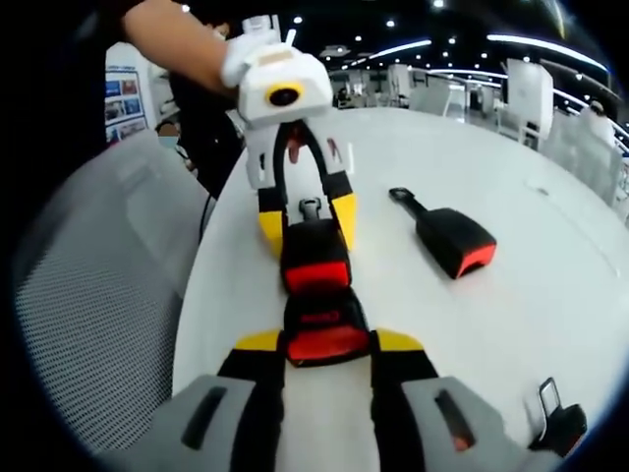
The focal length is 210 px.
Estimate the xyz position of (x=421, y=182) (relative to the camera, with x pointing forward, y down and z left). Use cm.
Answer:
(28.3, -8.9, -15.1)

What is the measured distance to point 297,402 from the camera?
9.5 cm

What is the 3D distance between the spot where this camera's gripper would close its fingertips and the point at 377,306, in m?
0.04

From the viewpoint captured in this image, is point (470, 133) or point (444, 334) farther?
point (470, 133)

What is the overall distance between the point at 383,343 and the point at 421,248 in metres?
0.12

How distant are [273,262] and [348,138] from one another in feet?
1.61

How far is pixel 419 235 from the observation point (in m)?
0.19

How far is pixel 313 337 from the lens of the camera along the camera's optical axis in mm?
103

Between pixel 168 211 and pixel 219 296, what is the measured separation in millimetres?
157

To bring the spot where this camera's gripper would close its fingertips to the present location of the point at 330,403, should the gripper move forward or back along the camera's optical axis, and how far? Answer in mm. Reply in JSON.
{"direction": "back", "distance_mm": 32}

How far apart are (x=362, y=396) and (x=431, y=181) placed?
0.990 feet

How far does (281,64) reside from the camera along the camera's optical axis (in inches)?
4.07

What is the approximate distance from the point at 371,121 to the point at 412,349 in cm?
92.7

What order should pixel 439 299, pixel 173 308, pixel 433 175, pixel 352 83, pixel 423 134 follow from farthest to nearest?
1. pixel 352 83
2. pixel 423 134
3. pixel 433 175
4. pixel 173 308
5. pixel 439 299

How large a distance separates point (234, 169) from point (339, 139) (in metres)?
0.39

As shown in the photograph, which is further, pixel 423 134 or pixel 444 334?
pixel 423 134

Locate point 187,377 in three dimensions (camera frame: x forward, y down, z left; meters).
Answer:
(0.107, 0.103, 0.102)

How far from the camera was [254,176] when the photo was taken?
0.567ft

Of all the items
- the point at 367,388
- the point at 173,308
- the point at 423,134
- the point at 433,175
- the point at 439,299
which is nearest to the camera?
the point at 367,388

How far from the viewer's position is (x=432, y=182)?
0.912 ft

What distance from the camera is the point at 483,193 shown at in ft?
0.79

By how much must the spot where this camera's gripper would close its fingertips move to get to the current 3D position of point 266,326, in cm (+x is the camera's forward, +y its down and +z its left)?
(1.4, 0.1, 4.4)

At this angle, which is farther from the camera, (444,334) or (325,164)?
(325,164)

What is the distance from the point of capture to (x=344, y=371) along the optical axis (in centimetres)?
10.9

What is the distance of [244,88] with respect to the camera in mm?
110

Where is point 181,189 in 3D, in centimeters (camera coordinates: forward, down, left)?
(26.5, -8.1, 22.0)

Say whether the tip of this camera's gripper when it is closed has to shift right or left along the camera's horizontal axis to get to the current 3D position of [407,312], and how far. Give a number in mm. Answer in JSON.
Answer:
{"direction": "right", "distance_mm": 57}
